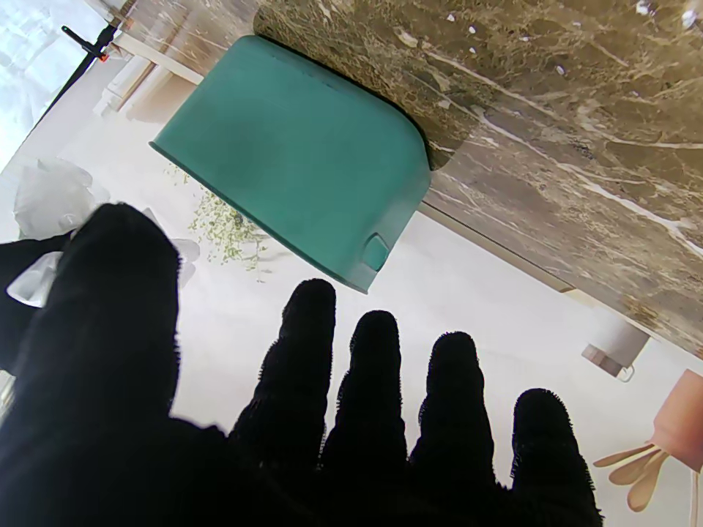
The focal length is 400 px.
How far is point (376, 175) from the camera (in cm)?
33.1
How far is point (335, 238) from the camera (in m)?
0.329
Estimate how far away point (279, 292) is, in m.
0.698
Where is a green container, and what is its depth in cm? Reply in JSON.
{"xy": [302, 148], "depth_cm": 34.0}
